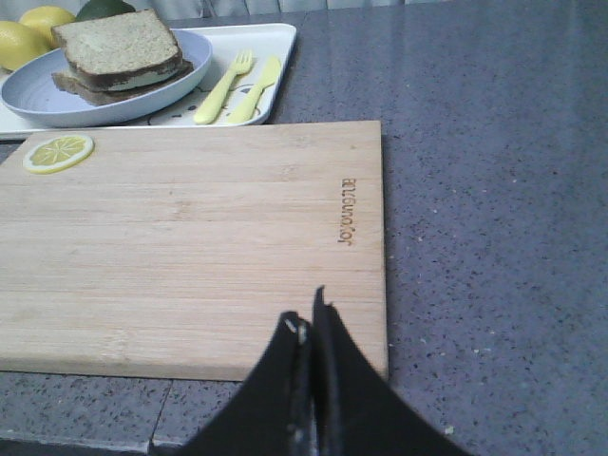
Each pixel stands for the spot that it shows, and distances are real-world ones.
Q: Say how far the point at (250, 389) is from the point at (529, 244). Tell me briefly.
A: 26.9 centimeters or so.
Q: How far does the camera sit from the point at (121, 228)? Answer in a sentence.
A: Its depth is about 32.9 centimeters.
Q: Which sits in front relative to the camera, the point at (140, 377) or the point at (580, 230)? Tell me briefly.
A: The point at (140, 377), it seems.
